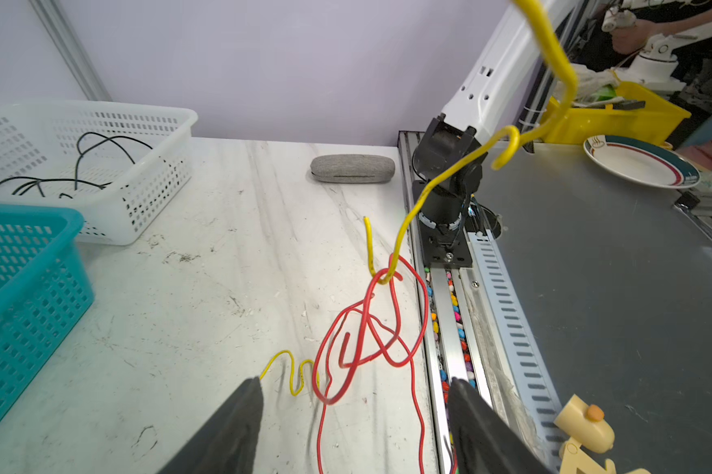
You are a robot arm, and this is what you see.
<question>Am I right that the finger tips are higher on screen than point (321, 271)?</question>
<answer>No.</answer>
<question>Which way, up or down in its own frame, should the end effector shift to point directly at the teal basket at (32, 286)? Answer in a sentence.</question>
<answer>The gripper should go down.</answer>
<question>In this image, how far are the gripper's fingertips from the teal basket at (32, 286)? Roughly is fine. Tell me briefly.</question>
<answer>Roughly 342 mm.</answer>
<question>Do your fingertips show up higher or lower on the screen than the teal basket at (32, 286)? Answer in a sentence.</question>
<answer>In the shot, the fingertips appear lower than the teal basket at (32, 286).</answer>
